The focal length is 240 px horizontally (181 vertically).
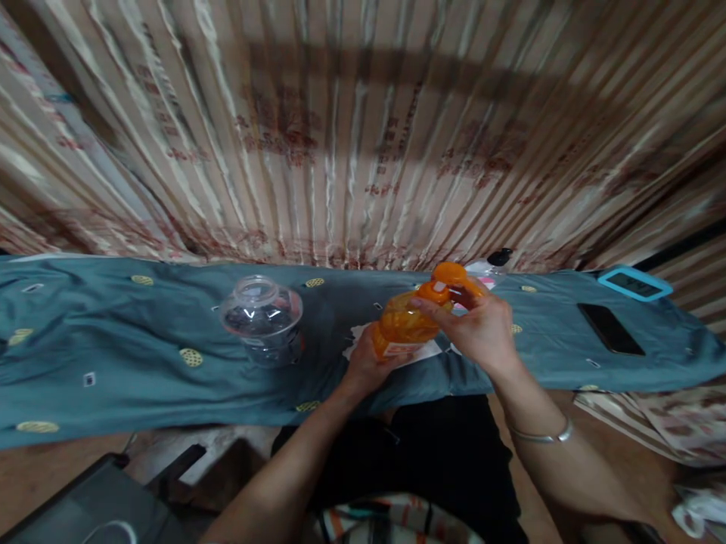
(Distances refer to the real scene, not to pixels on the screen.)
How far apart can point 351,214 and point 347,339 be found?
1.940 ft

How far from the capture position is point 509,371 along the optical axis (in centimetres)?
20.8

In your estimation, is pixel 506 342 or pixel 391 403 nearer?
pixel 506 342

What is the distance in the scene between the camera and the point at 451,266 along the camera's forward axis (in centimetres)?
22.0

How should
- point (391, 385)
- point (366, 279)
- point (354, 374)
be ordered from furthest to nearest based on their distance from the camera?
1. point (366, 279)
2. point (391, 385)
3. point (354, 374)

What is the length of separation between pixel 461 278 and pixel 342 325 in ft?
0.993

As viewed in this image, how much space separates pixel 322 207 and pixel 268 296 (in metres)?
0.676

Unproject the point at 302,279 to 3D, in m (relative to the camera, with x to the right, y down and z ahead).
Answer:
(-0.131, 0.022, 0.538)

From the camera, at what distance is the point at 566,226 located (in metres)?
1.002

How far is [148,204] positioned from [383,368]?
3.436 feet

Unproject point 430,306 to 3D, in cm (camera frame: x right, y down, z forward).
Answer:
(6.9, 4.7, 24.1)

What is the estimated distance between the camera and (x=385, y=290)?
0.532 m

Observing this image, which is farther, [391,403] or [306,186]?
[306,186]

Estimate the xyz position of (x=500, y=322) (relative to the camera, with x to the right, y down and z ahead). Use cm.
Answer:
(12.7, 6.2, 21.6)

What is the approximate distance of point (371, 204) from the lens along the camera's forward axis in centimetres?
82.1

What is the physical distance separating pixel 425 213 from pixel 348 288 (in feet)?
1.756

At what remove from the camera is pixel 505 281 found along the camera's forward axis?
613mm

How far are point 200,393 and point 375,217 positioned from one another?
747 millimetres

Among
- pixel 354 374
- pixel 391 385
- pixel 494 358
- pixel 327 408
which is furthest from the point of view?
pixel 391 385

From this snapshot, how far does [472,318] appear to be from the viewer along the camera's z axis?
0.729 ft

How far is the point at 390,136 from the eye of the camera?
2.091 ft

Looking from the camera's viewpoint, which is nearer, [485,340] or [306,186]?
[485,340]

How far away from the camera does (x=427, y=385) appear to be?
1.257 ft
